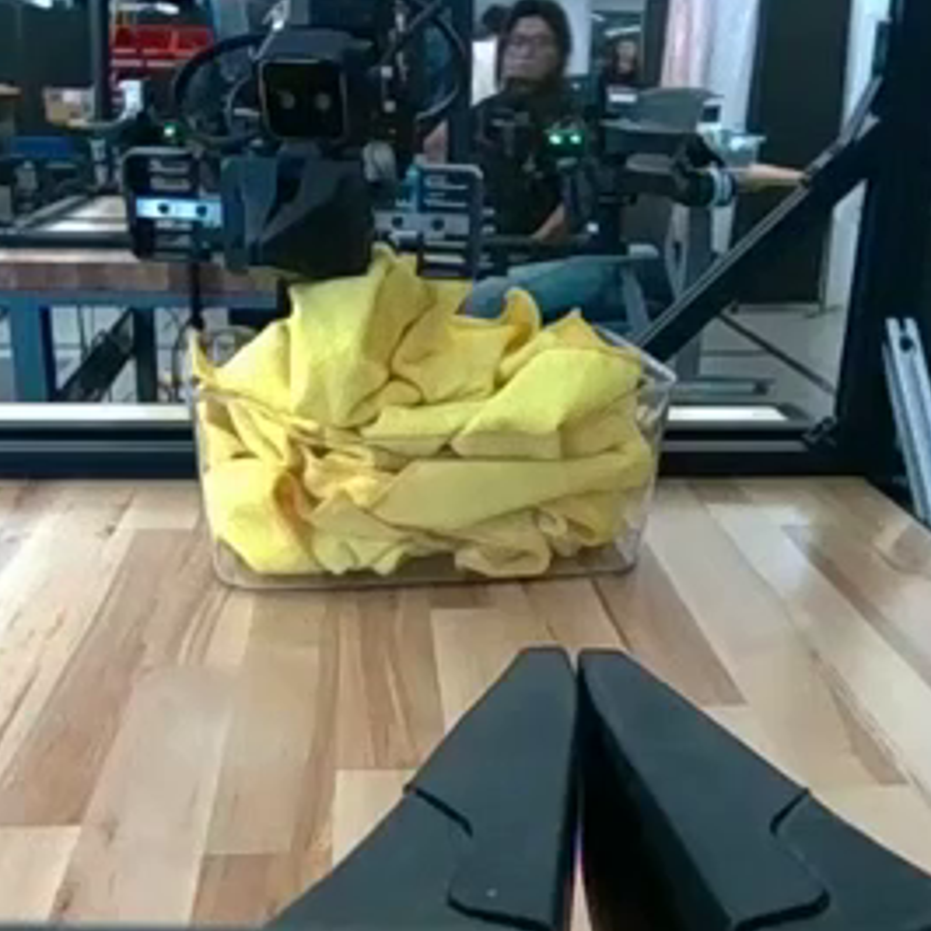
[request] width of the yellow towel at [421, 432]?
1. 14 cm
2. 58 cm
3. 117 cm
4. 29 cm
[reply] 1
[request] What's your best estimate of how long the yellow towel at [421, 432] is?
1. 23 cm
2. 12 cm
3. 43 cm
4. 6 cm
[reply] 1
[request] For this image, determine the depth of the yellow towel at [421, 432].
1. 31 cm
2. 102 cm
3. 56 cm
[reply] 3
